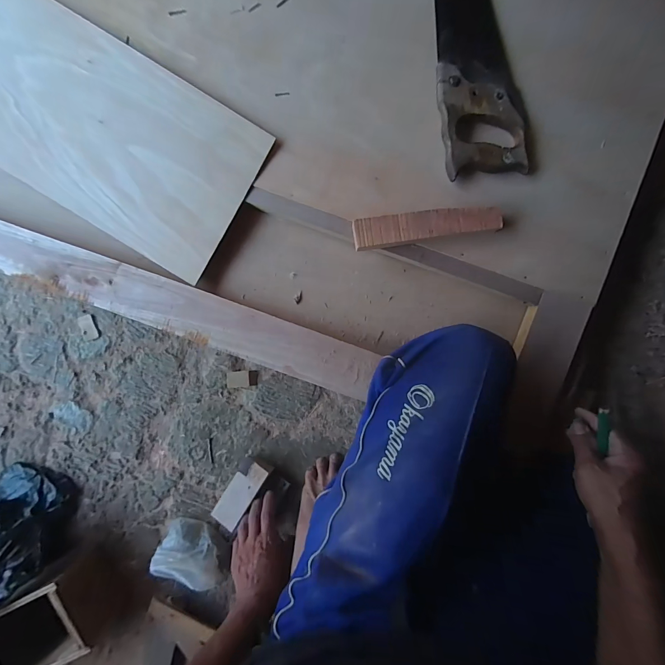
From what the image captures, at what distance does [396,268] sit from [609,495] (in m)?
0.383

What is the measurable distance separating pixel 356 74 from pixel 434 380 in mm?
465

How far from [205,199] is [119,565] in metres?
0.692

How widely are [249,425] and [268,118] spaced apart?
20.19 inches

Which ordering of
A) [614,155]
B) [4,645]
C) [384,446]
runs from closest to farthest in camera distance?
1. [384,446]
2. [614,155]
3. [4,645]

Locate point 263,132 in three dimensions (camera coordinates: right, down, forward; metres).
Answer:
(-0.103, -0.297, 0.509)

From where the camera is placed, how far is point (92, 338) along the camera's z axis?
639 mm

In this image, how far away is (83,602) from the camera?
571 millimetres

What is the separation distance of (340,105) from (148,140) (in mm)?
295

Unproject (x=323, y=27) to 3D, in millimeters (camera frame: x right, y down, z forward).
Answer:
(-13, -461, 516)

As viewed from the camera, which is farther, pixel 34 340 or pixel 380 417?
pixel 34 340

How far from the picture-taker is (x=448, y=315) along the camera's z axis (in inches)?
21.78

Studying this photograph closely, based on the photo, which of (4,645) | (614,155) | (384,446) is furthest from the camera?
(4,645)

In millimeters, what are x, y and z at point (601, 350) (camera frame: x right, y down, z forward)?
(454, 31, 577)

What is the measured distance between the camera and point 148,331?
25.14 inches

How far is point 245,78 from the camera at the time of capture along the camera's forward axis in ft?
1.682

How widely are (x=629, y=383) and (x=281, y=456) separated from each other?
2.054 ft

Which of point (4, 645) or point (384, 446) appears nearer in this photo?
point (384, 446)

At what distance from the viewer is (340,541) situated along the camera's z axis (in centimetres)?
36.8

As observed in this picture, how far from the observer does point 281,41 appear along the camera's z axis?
0.514 meters

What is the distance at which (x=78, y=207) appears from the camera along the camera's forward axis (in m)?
0.530

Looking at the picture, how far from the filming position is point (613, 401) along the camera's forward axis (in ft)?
1.915

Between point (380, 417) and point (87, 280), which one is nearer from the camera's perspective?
point (380, 417)
